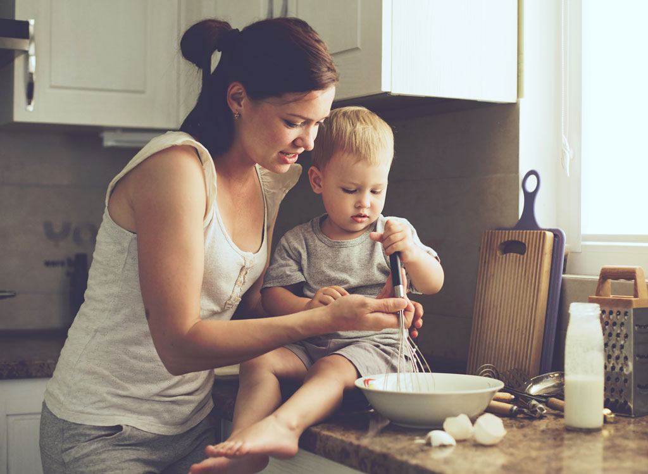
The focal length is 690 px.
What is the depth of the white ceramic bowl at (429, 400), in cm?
96.9
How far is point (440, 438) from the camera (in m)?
0.903
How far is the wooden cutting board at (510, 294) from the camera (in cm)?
140.1
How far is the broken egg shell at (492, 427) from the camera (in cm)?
90.1
